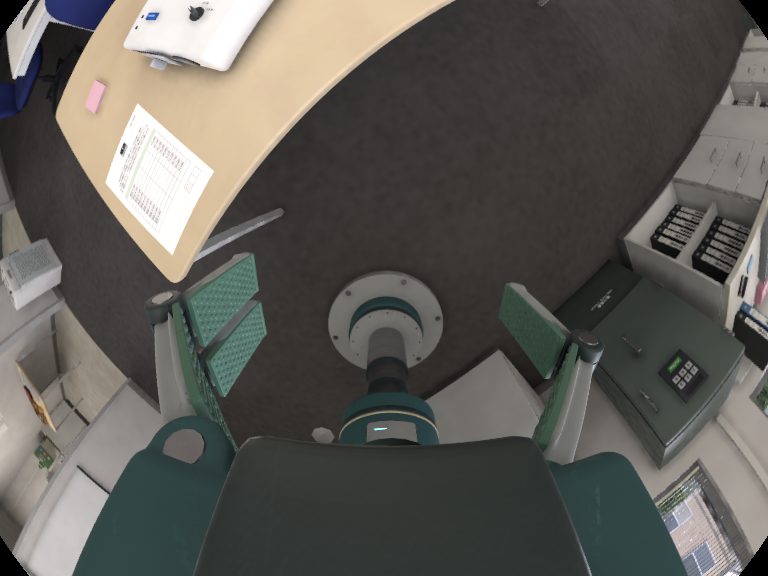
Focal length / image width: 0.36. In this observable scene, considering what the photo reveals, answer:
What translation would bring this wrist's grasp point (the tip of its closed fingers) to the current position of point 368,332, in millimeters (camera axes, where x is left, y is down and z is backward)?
(66, 188, -1017)

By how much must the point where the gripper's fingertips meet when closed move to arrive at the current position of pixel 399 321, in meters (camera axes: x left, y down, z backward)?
(-0.068, 0.137, -0.996)

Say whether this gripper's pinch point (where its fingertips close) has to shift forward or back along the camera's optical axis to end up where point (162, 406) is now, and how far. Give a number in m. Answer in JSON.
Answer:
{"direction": "back", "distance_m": 0.123}

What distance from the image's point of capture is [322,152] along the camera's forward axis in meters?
1.035

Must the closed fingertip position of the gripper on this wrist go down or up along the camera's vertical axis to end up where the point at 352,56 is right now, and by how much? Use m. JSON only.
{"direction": "up", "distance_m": 0.382}

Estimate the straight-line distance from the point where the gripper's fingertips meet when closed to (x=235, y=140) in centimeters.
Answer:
42.2

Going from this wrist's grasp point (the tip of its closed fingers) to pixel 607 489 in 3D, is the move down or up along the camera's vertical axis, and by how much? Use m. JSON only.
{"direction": "down", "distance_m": 0.030}

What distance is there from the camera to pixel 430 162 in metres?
1.057

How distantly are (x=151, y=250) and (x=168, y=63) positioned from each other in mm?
411

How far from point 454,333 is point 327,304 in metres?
0.664

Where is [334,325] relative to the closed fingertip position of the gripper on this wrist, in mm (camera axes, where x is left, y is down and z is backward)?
(238, 175, -1134)

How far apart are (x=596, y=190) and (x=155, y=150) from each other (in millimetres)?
1733

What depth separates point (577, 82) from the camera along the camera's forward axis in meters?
0.849

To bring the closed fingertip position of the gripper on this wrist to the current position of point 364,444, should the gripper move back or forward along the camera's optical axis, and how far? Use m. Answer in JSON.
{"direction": "back", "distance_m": 0.149}

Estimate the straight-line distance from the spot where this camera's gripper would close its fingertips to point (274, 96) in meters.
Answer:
0.415

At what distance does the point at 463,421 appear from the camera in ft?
3.818

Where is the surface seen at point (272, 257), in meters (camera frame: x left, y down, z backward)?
(0.523, -0.143, -1.216)

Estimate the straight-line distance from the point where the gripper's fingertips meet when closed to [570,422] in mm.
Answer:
129

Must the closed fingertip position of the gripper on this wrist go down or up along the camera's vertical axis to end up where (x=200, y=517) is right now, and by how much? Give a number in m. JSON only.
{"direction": "down", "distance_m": 0.029}

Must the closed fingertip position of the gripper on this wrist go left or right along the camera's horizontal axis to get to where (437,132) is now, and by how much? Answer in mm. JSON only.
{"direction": "right", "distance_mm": 224}
